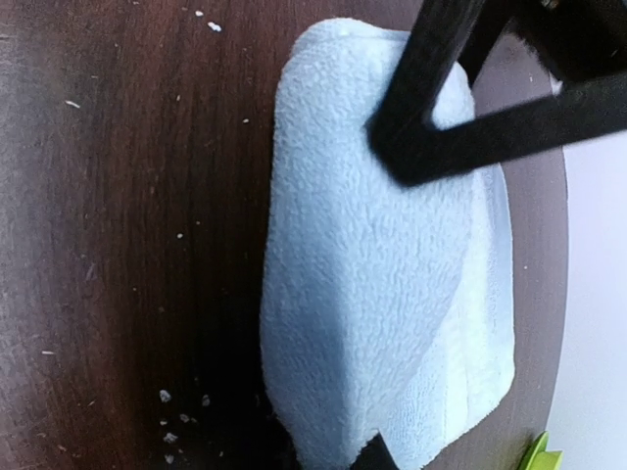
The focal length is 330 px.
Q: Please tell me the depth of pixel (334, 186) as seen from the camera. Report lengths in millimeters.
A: 67 mm
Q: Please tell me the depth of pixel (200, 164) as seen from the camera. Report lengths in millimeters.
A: 90 mm
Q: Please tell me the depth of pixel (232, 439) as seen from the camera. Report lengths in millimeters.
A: 93 mm
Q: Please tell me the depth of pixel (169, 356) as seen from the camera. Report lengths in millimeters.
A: 83 mm
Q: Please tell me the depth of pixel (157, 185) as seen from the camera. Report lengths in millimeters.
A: 83 mm
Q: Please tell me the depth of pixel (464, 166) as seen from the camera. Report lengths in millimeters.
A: 61 mm
